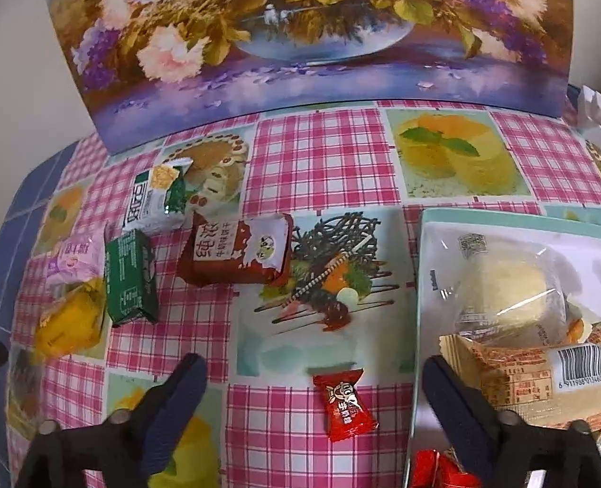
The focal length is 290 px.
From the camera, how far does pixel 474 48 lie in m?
0.21

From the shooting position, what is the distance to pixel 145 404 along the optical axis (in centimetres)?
6.9

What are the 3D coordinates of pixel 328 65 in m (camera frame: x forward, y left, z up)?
(0.254, -0.026, 0.181)

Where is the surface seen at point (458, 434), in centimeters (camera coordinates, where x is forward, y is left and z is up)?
(6.6, -4.9, -5.8)

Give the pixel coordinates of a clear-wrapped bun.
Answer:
(506,291)

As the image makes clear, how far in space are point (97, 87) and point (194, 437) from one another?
0.40 meters

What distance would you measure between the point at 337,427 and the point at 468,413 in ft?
0.33

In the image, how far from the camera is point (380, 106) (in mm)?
271

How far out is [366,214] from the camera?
0.697 feet

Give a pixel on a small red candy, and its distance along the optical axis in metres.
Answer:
(345, 405), 0.142 metres

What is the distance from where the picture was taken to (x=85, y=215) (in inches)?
11.86

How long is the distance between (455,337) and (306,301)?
10.0cm

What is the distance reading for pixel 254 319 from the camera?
7.55 inches

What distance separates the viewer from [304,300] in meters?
0.19

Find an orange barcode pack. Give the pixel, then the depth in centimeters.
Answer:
(525, 381), 8.3 centimeters

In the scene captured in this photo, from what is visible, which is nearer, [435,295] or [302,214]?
[435,295]

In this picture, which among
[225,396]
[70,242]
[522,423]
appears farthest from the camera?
[70,242]

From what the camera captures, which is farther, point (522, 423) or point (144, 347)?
point (144, 347)

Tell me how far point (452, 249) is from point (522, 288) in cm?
4.7

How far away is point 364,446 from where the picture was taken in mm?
138
